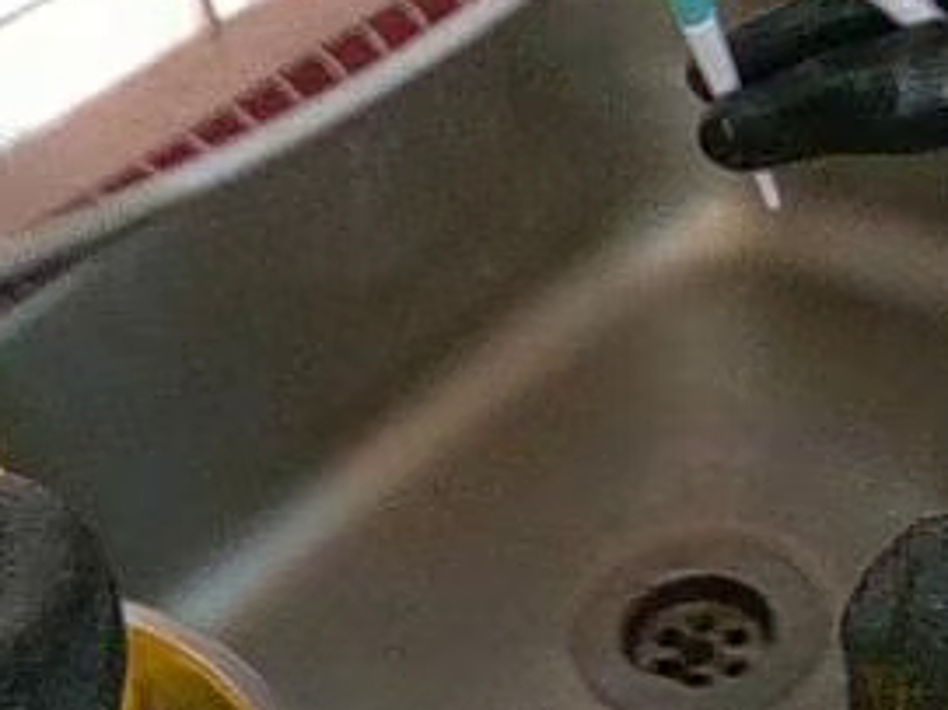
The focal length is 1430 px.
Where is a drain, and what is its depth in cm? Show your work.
Pixel: (708, 624)
Edges: (601, 697), (796, 567)
Span in pixels = √((796 − 601)² + (697 − 567)²) = 234 px
True span ≈ 8.3 cm
Depth = focal length × true span ÷ span in pixels = 1430 × 8.3 ÷ 234 = 50.7 cm
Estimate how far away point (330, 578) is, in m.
0.529
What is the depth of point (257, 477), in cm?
52.0
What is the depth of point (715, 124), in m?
0.288
